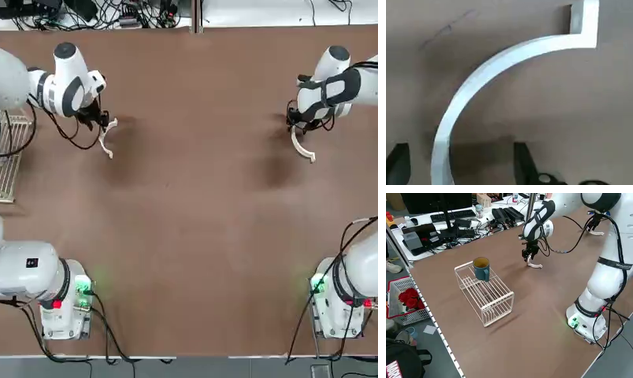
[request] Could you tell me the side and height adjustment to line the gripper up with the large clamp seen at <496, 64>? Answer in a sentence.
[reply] That's 18 mm right and 57 mm up.
